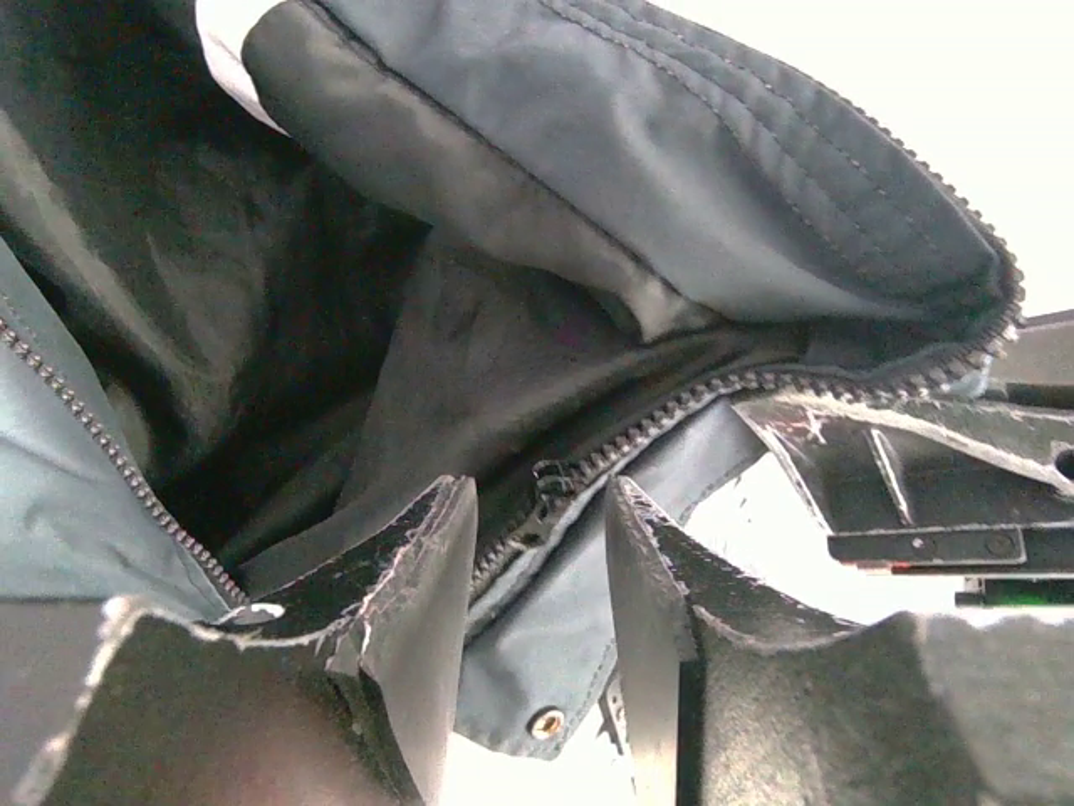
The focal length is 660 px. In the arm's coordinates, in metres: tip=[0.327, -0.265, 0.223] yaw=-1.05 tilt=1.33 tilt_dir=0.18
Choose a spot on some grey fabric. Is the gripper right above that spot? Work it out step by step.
Grey fabric: pixel (79, 538)
Going straight down, the gripper lands at: (537, 489)
Gap right in the image ≈ -0.044 m
Gap up in the image ≈ -0.008 m
Image right, in the arm's axes = (cos(yaw), sin(yaw)) = (cos(-1.05), sin(-1.05)) = (0.498, -0.867)
Image up, in the arm's axes = (-sin(yaw), cos(yaw)) = (0.867, 0.498)
Move = gap right * image right + gap up * image up = -0.044 * (0.498, -0.867) + (-0.008) * (0.867, 0.498) = (-0.029, 0.034) m
Target = tip + move = (0.327, -0.265) + (-0.029, 0.034) = (0.298, -0.231) m
Distance to move = sqrt((-0.029)^2 + 0.034^2) = 0.045 m
Lined up (within 0.02 m)? 0.045 >= 0.02, so no
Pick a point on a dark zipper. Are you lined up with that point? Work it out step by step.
Dark zipper: pixel (222, 580)
Going straight down, the gripper lands at: (537, 489)
Gap right in the image ≈ -0.014 m
Gap up in the image ≈ -0.020 m
Image right, in the arm's axes = (cos(yaw), sin(yaw)) = (cos(-1.05), sin(-1.05)) = (0.498, -0.867)
Image up, in the arm's axes = (-sin(yaw), cos(yaw)) = (0.867, 0.498)
Move = gap right * image right + gap up * image up = -0.014 * (0.498, -0.867) + (-0.020) * (0.867, 0.498) = (-0.024, 0.002) m
Target = tip + move = (0.327, -0.265) + (-0.024, 0.002) = (0.303, -0.263) m
Distance to move = sqrt((-0.024)^2 + 0.002^2) = 0.024 m
Lined up (within 0.02 m)? 0.024 >= 0.02, so no
